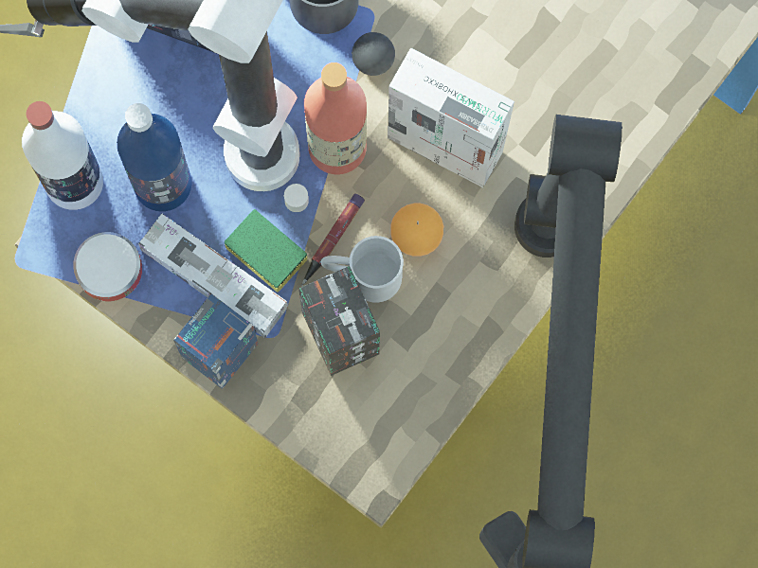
The photo places the marker at x=334, y=235 at a depth of 2.70 m.
The depth of the box at x=340, y=320 is 2.54 m.
Between the point at x=115, y=562 and the cap at x=296, y=198, the nearer to the camera turns out to be the cap at x=296, y=198.
